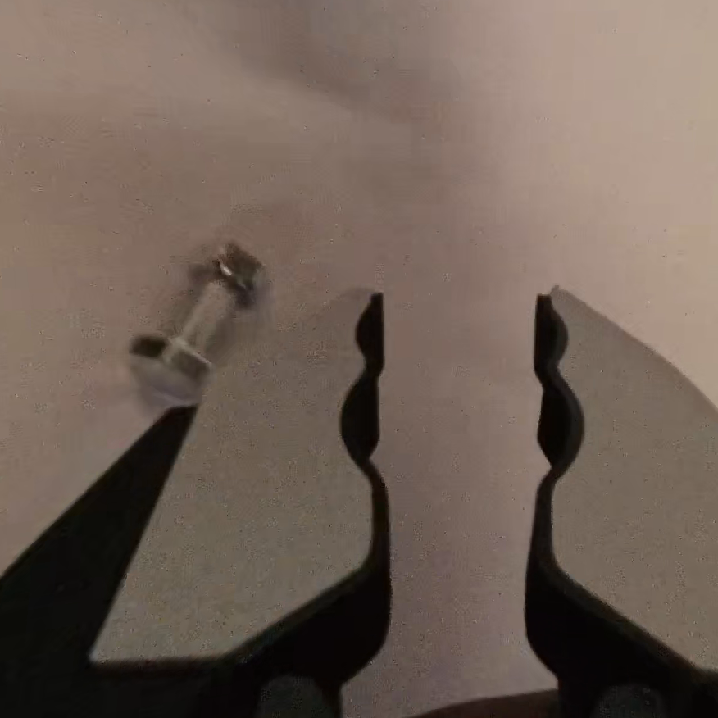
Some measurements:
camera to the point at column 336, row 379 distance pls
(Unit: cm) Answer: About 9.9 centimetres from the camera.
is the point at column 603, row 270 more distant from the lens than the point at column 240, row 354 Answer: yep
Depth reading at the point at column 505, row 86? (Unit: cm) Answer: It's about 23.5 centimetres away.
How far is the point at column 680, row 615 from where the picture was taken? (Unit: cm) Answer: Its depth is about 6.2 centimetres.
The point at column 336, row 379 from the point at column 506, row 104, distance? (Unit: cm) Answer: Around 17.5 centimetres, point to point.
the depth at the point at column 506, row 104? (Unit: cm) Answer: Approximately 23.3 centimetres.
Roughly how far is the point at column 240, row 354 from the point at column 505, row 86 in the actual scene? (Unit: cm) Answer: It's about 14.8 centimetres.
